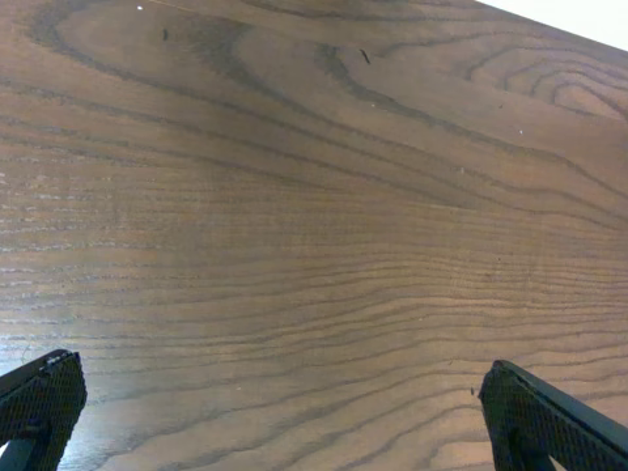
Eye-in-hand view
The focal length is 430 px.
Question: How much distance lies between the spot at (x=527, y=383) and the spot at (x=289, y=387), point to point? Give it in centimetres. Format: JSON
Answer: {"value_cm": 21.3}

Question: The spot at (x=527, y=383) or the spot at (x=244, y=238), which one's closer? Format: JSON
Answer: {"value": "spot at (x=527, y=383)"}

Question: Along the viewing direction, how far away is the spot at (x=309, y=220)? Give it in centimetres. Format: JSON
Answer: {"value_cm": 28.2}

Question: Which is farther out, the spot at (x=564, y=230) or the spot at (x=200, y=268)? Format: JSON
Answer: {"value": "spot at (x=564, y=230)"}

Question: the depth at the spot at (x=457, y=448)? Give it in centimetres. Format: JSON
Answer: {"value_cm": 32.6}

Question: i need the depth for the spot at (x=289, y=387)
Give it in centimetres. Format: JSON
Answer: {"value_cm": 27.5}

